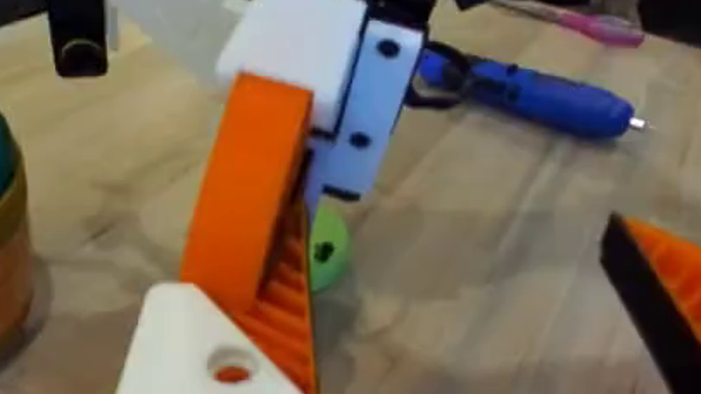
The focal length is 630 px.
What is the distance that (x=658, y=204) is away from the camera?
54.1 cm

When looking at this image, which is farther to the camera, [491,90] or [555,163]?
[491,90]

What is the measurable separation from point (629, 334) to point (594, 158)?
8.66 inches

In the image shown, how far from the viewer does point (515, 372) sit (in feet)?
1.215

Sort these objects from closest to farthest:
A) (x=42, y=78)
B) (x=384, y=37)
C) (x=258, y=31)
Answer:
(x=258, y=31) → (x=384, y=37) → (x=42, y=78)

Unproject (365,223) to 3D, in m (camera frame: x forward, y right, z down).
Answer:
(0.460, 0.010, 0.020)

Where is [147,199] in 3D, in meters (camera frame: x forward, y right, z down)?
(0.446, -0.147, 0.002)

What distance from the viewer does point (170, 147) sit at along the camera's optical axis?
0.503m

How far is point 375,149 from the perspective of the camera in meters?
0.226

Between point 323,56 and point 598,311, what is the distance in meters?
0.333

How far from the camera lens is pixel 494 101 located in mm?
626

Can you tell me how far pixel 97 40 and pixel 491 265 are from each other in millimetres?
291

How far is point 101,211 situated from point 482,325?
0.874ft

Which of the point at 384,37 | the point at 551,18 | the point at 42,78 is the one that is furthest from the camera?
the point at 551,18

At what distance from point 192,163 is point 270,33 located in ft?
1.131

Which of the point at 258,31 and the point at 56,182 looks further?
the point at 56,182

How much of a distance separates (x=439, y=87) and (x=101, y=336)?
42.7cm

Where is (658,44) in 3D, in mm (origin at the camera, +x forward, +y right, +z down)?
(857, 403, -200)

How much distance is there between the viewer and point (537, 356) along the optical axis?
38.3 centimetres

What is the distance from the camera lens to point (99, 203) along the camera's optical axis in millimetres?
434

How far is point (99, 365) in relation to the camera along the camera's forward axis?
0.327 m

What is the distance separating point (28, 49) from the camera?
1.974 ft

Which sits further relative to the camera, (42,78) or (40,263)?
(42,78)
